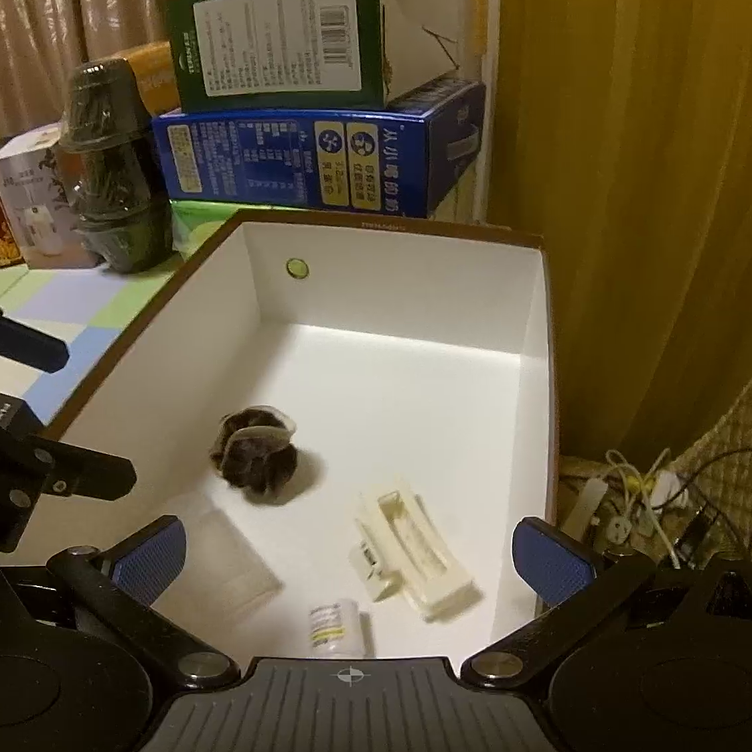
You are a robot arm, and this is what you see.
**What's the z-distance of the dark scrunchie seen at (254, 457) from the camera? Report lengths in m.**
Roughly 0.305 m.

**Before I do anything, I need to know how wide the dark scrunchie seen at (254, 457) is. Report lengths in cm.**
Best guess: 5.7 cm.

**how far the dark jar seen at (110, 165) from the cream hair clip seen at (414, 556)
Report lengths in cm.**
Roughly 49.1 cm in a straight line.

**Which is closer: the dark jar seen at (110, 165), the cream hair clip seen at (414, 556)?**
The cream hair clip, it seems.

